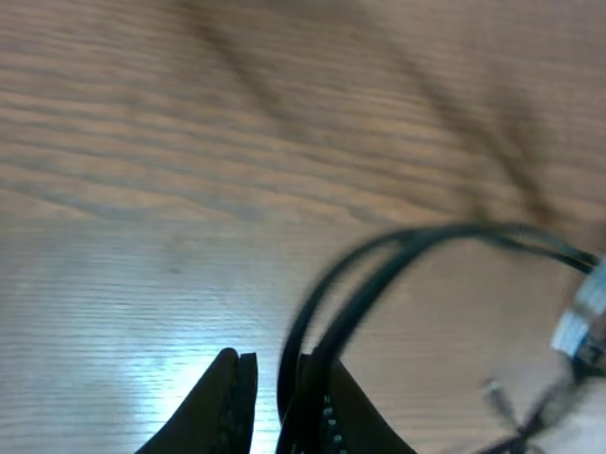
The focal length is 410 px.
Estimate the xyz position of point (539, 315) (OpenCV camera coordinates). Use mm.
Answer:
(196, 74, 351)

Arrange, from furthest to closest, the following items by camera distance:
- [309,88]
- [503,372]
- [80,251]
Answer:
1. [503,372]
2. [309,88]
3. [80,251]

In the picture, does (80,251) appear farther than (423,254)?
No

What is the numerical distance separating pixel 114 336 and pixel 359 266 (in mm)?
172

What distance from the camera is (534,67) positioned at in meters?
0.32

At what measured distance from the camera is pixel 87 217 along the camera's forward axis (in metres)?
0.24

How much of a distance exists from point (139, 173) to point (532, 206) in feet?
0.97

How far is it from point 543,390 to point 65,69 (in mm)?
437

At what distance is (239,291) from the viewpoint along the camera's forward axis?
0.28 metres

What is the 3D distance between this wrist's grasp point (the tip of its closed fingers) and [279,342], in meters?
0.20

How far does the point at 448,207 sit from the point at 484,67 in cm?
10.6

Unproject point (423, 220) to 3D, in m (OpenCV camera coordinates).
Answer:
(0.088, -0.005, 0.309)

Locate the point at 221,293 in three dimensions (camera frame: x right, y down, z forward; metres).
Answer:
(-0.055, 0.044, 0.273)

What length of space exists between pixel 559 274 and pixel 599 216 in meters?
0.06

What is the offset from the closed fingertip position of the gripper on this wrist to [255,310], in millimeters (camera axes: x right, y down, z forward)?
(-26, 24, 186)

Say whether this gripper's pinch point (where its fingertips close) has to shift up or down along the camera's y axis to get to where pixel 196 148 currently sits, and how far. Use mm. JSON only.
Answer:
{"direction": "up", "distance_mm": 84}

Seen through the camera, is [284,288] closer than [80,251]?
No

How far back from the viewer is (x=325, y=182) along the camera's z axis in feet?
0.93

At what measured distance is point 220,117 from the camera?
0.850 ft

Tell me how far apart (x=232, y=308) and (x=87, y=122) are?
0.15m

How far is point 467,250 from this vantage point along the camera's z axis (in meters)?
0.32

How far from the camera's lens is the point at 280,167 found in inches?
10.78

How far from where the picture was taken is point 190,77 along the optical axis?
0.25 metres

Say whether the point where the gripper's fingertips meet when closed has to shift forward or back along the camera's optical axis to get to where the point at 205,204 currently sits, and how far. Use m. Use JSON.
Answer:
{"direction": "forward", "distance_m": 0.168}

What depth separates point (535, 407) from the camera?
1.188ft

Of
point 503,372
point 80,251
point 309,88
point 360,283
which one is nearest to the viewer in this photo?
point 80,251
